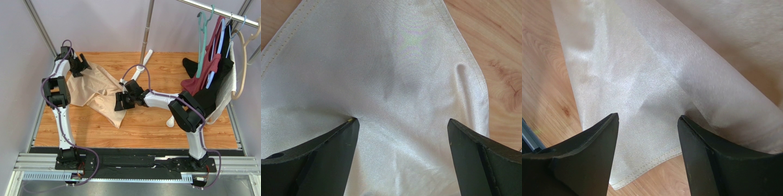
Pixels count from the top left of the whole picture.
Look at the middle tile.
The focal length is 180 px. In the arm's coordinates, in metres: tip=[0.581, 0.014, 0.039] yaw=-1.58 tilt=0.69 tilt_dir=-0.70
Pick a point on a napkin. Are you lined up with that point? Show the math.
Napkin: pixel (390, 61)
Going straight down, the gripper lands at: (393, 113)
Offset right in the picture ≈ -0.002 m
Offset up in the picture ≈ 0.049 m
Picture right, in the arm's axes = (cos(yaw), sin(yaw)) = (cos(-1.58), sin(-1.58)) = (-0.009, -1.000)
Picture up, in the arm's axes = (-sin(yaw), cos(yaw)) = (1.000, -0.009)
Move = offset right × picture right + offset up × picture up = -0.002 × (-0.009, -1.000) + 0.049 × (1.000, -0.009) = (0.049, 0.002) m
Target = tip + move = (0.581, 0.014) + (0.049, 0.002) = (0.630, 0.016) m
Distance to move = √(0.049² + 0.002²) = 0.049 m
Lined up (within 0.02 m)? 0.049 ≥ 0.02, so no
